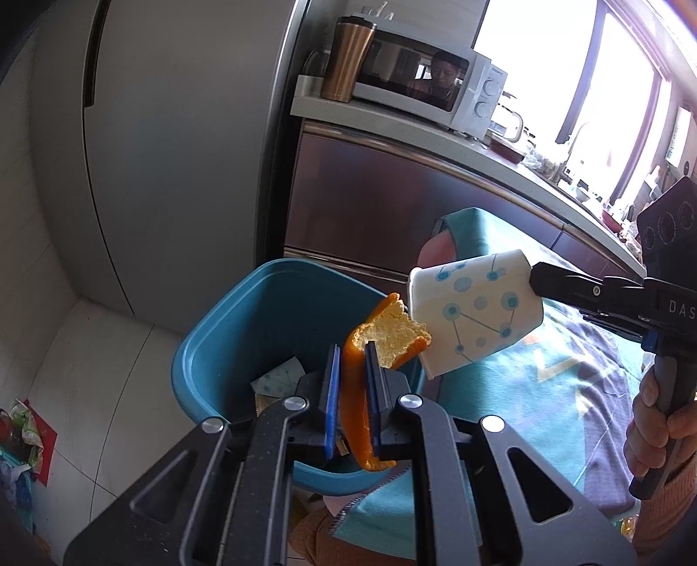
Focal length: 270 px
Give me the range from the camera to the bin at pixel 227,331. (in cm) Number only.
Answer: 23.7
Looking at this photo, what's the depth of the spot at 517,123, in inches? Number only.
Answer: 28.5
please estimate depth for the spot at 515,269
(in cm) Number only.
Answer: 13.4
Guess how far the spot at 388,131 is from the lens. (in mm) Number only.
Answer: 461
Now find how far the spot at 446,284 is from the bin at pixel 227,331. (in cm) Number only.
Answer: 20.2
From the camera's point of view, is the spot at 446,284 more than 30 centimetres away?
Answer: no
